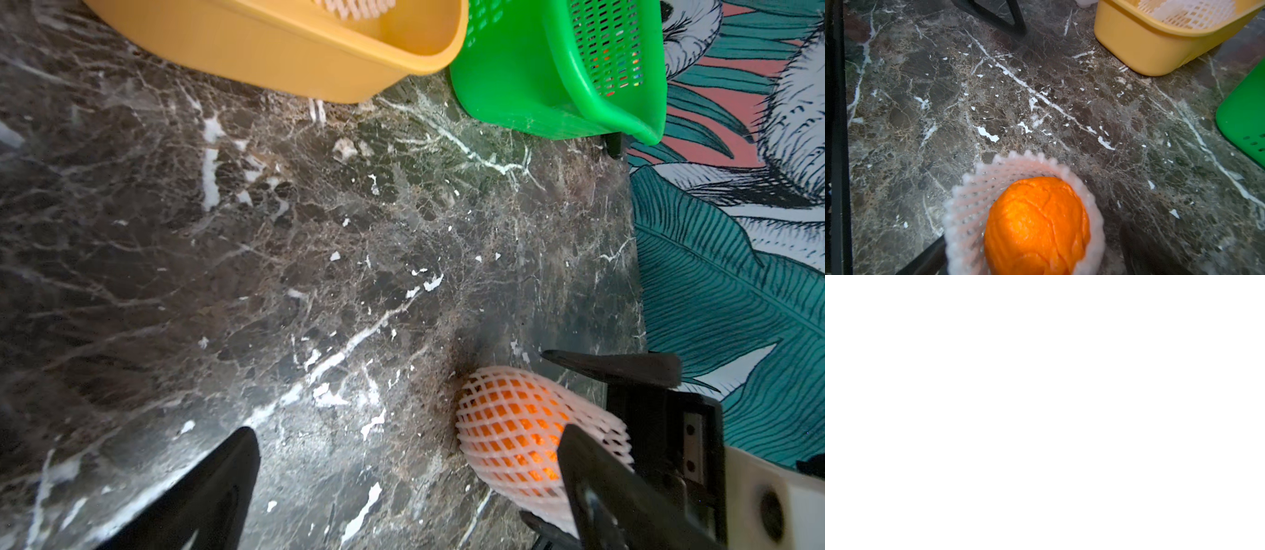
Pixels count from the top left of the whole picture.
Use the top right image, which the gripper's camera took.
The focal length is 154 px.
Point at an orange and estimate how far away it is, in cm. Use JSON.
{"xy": [1036, 226], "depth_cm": 7.9}
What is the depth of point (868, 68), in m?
0.227
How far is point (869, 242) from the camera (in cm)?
13.2
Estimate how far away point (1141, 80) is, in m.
0.218
